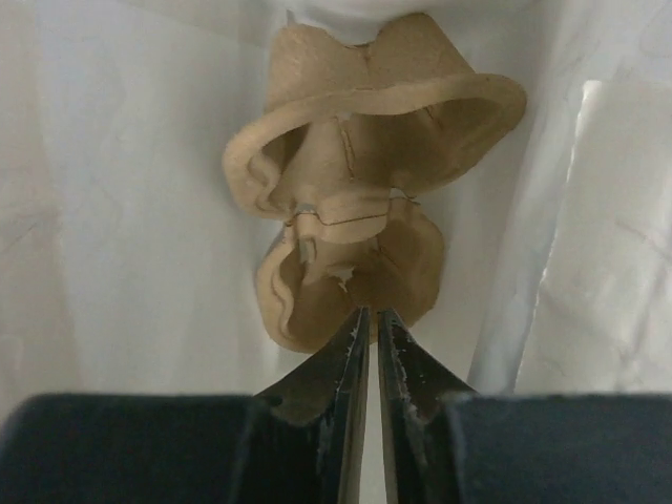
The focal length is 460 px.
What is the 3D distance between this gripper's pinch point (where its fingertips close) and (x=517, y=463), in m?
0.119

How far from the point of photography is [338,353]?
0.101m

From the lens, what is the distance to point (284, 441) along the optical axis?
0.045 metres

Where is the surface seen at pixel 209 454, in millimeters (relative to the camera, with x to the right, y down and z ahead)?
(-9, 14, 33)

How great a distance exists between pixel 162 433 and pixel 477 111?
0.241 m

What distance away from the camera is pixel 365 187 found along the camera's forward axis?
254 millimetres

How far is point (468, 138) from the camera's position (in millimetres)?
246

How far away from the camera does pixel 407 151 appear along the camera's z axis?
251mm

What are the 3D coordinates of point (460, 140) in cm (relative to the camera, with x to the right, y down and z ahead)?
(6.9, -6.2, 24.7)

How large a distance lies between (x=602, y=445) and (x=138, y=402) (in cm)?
3.4

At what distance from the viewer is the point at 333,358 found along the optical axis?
0.098 metres

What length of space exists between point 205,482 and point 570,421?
26 millimetres

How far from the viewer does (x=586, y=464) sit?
0.096 ft

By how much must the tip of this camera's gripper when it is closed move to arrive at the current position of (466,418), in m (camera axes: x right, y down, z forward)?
(-0.002, -0.007, -0.114)

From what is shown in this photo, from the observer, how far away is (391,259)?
29.0 centimetres

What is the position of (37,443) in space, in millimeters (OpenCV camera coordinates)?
(-21, 14, 34)

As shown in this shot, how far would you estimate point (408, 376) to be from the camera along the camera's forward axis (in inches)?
3.41

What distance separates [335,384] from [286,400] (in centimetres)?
1.2
